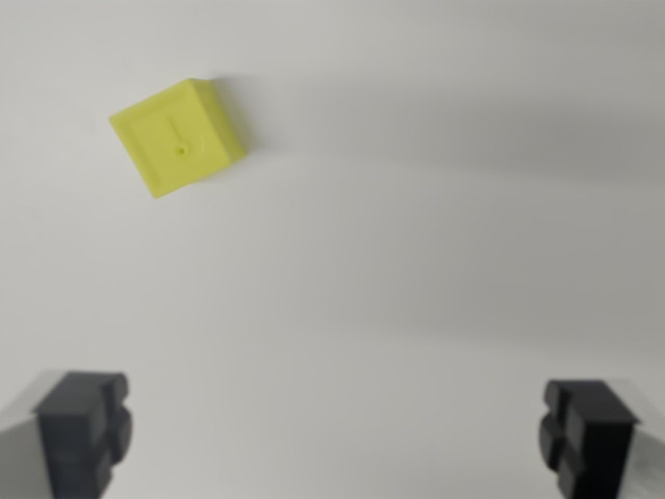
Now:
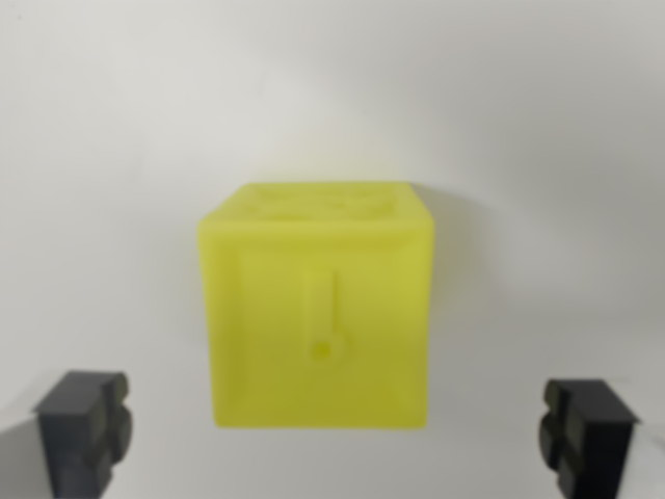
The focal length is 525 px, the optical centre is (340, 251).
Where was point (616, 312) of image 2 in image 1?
[333, 98]
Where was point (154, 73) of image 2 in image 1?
[81, 81]
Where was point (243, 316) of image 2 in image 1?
[143, 149]
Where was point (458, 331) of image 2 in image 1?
[268, 140]
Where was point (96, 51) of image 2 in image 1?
[54, 83]
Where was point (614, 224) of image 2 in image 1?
[308, 56]
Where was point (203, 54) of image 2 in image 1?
[96, 64]
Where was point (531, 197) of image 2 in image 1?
[265, 61]
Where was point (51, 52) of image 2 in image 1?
[37, 92]
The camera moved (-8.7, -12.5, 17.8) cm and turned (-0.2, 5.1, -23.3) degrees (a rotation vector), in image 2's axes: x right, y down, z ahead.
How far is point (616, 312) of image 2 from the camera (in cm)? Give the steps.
Same point in image 1: (333, 98)
Lens distortion: small
Corrected for the turn = (333, 98) rotated by (0.2, -5.1, 23.3) degrees = (349, 96)
Shift in x = 349 - 616 = -267 px
Pixels from centre = 349 - 340 = 9 px
Depth = (focal length * move right - pixels from centre * move ahead) / shift = (525 * (-8.7) - 9 * 17.8) / (-267) = (-4567.5 - 160.2) / (-267) = -4727.7 / (-267) = 17.7 cm
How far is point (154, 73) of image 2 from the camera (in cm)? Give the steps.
Same point in image 1: (81, 81)
Lens distortion: small
Corrected for the turn = (81, 81) rotated by (0.2, -5.1, 23.3) degrees = (116, -30)
Shift in y = -30 - 73 = -103 px
Pixels from centre = -30 - 251 = -281 px
Depth = (focal length * move down - pixels from centre * move ahead) / shift = (525 * (-12.5) - (-281) * 17.8) / (-103) = (-6562.5 - (-5001.8)) / (-103) = -1560.7 / (-103) = 15.2 cm
